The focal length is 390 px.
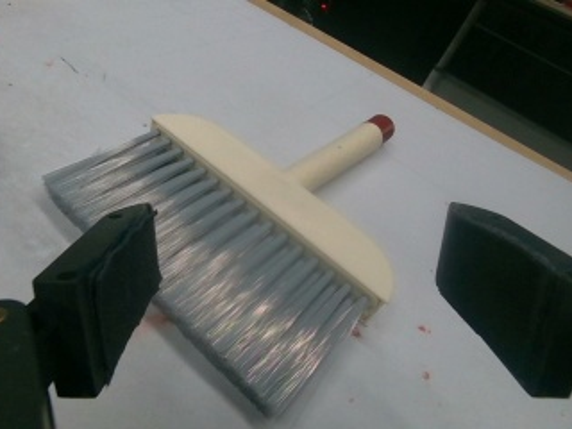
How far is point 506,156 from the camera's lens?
397 millimetres

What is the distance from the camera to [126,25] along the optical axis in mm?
336

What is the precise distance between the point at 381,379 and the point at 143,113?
21.3cm

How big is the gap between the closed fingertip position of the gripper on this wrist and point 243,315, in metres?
0.063

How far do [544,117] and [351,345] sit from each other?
5.378ft

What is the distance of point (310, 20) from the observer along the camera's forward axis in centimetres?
187.3

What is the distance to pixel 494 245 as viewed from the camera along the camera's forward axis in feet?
0.274

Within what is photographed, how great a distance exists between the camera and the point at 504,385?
0.641 ft

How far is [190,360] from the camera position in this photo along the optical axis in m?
0.152

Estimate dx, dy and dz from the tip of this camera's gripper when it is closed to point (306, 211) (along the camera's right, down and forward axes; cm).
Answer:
(0.7, -0.8, 9.0)

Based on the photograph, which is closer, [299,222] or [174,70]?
[299,222]

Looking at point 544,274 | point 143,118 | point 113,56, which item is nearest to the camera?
point 544,274

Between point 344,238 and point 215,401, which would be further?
point 344,238

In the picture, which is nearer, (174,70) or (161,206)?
(161,206)

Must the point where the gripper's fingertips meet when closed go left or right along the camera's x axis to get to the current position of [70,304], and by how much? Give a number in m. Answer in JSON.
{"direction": "left", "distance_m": 0.039}

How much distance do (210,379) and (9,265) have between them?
0.310 feet

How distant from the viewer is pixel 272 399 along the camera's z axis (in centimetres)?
14.1

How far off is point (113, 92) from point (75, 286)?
23.7cm

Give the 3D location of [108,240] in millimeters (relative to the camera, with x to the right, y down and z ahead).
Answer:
(-36, 5, 77)

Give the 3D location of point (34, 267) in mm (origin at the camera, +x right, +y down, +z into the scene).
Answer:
(-104, 22, 156)

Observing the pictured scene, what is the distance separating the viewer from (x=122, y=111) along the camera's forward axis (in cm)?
24.9

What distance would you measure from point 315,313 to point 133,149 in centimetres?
12.8

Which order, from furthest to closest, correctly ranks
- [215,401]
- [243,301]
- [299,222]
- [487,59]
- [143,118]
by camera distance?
[487,59] > [143,118] > [299,222] > [243,301] > [215,401]

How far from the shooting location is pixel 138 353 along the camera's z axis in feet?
0.482

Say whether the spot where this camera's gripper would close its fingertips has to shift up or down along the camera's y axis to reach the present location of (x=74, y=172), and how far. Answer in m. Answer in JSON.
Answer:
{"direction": "up", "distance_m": 0.027}

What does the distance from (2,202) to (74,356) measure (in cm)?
14.6

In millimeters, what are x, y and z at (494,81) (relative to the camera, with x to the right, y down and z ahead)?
(791, -508, 1510)
